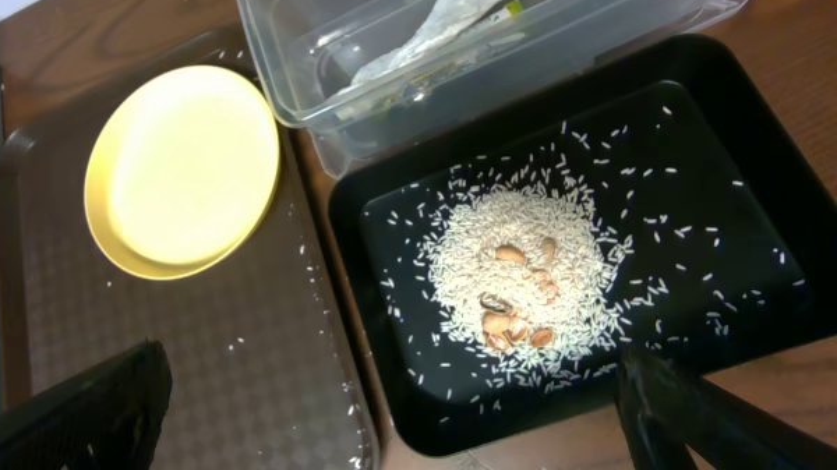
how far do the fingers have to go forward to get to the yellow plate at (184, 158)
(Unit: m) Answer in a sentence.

The axial distance from the jaws to the yellow plate at (184, 158) is 0.303 metres.

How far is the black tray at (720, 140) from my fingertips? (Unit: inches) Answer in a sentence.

The gap between the jaw tips and the black tray at (720, 140) is about 12.1 inches.

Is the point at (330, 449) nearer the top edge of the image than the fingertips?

No.

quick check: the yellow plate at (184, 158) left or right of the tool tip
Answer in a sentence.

To reach the yellow plate at (184, 158), the hand has to go left.

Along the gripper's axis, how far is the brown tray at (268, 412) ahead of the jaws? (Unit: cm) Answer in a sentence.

The remaining forward travel before the fingers are even with the brown tray at (268, 412) is 16.6 centimetres.

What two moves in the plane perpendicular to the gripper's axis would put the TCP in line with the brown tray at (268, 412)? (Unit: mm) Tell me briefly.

Shift 86 millimetres left and 193 millimetres down.

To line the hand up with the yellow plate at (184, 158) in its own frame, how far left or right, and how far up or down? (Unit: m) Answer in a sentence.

It's 0.177 metres left and 0.045 metres down in the gripper's frame.

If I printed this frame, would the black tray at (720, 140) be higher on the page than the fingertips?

Yes.

